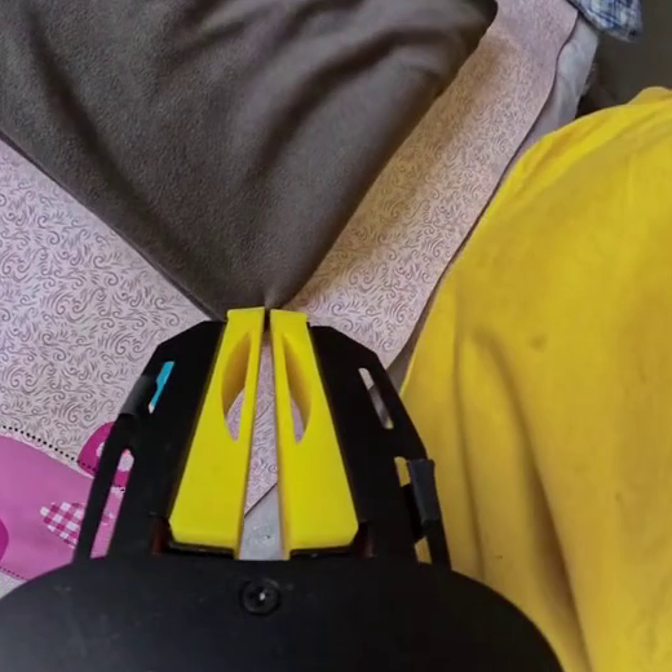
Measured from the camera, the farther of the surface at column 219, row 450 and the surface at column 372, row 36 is the surface at column 372, row 36.
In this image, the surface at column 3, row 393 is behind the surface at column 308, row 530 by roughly 82 mm.
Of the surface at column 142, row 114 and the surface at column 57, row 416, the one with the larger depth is the surface at column 57, row 416.
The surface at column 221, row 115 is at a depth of 151 mm.
